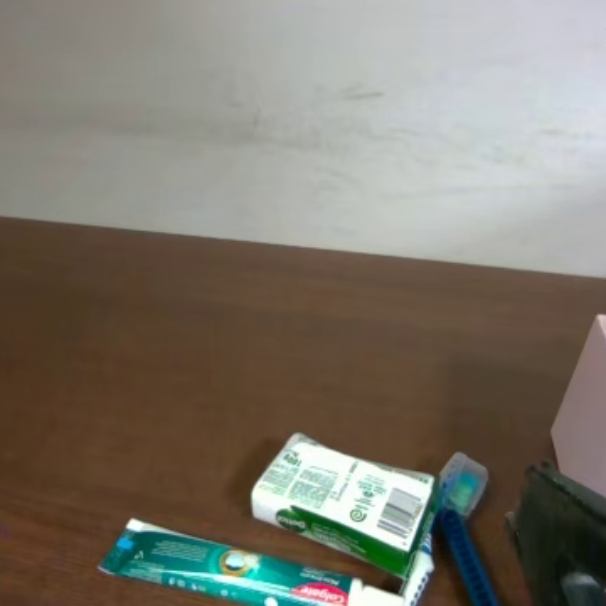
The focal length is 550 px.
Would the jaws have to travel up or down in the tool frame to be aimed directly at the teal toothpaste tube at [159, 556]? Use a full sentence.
In the gripper's own frame, pointing straight at the teal toothpaste tube at [159, 556] requires the gripper to move down.
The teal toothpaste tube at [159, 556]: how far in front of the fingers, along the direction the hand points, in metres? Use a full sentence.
The approach depth from the fingertips to the teal toothpaste tube at [159, 556] is about 0.116 metres.
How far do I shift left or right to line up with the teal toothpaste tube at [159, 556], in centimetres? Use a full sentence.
Measured left/right from the fingertips, the teal toothpaste tube at [159, 556] sits 4.7 centimetres to the left.
